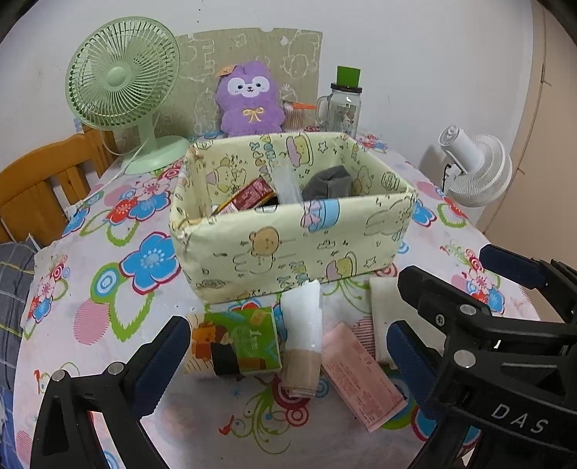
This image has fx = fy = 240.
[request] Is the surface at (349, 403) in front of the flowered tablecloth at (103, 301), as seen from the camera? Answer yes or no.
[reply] Yes
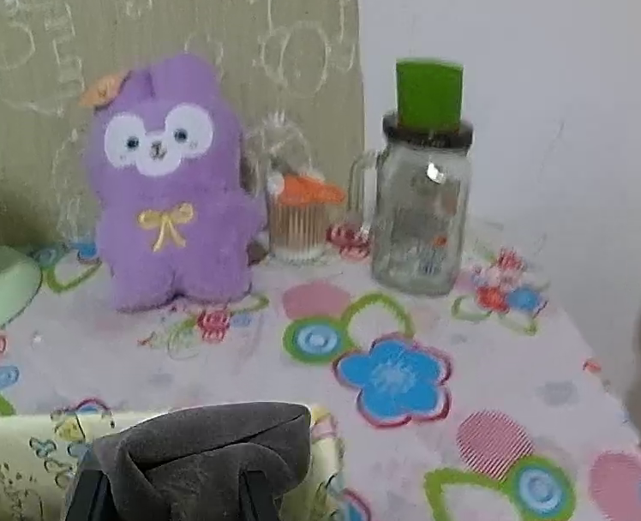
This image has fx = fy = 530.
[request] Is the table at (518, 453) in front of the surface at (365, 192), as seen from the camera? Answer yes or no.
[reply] Yes
